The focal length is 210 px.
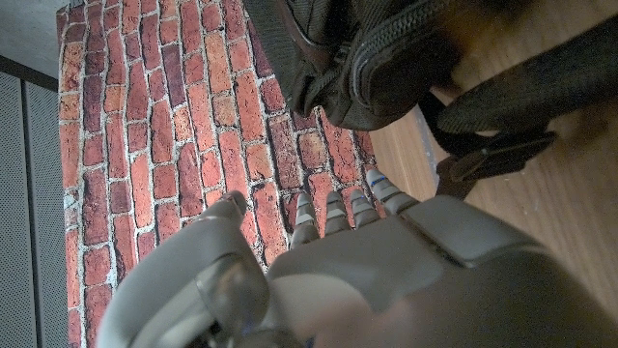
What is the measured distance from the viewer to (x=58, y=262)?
40.99 inches

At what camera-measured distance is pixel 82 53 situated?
0.701 m

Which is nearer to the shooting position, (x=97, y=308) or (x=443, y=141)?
(x=443, y=141)

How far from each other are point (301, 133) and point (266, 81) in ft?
0.559

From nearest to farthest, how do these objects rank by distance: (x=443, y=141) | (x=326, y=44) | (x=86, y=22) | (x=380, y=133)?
(x=443, y=141) < (x=326, y=44) < (x=380, y=133) < (x=86, y=22)

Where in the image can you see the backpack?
[387, 58]

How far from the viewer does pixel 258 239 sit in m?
0.512

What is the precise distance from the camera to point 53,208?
1.084 metres

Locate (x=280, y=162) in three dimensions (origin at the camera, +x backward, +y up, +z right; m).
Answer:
(-0.531, 0.037, -0.059)

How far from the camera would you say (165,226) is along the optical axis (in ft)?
1.831

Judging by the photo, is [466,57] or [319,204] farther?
[319,204]

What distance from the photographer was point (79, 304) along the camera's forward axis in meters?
0.535

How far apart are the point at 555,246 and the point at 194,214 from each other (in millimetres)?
614

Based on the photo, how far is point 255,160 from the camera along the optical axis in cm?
53.9

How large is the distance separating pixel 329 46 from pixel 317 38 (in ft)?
0.039

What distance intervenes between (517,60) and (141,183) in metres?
0.734

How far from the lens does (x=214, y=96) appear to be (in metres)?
0.590

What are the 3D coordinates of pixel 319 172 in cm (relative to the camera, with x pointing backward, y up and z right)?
(-51.9, 1.5, 3.6)
